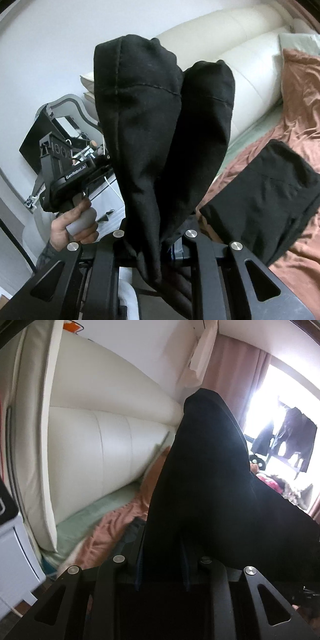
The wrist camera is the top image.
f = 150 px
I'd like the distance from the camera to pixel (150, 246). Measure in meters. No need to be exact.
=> Approx. 0.07 meters.
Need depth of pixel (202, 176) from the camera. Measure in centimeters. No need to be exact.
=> Approx. 8 centimeters.
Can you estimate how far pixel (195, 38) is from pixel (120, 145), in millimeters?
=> Approx. 703 millimeters.
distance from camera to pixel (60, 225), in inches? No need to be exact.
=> Approx. 7 inches.
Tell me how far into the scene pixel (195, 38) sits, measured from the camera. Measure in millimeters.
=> Approx. 501 millimeters.
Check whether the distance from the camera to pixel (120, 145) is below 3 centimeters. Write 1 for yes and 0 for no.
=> 0
